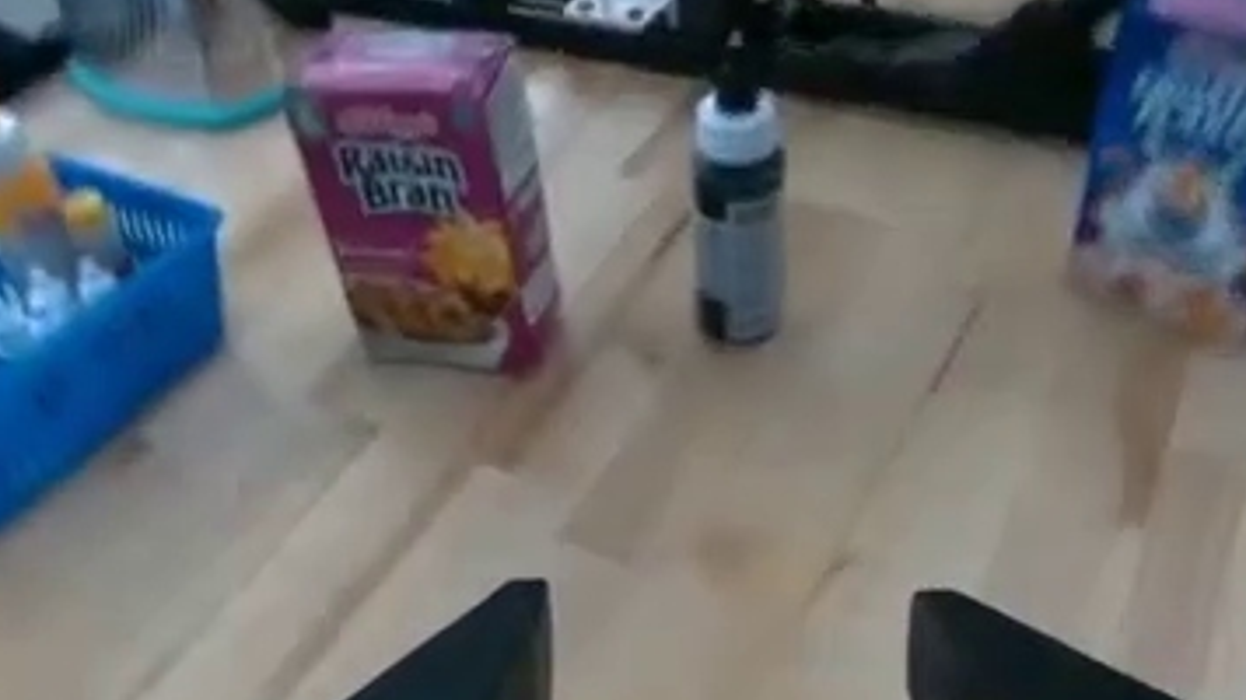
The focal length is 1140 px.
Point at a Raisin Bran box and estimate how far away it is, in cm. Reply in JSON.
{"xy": [404, 103], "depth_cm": 36.9}
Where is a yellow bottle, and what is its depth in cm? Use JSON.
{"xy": [15, 197], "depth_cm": 42.4}
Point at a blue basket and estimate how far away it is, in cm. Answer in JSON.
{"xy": [47, 404], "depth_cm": 40.3}
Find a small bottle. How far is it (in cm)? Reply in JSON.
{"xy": [740, 127], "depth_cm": 38.8}
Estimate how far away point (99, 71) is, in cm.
62.5
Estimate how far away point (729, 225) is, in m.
0.410
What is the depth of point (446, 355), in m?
0.446
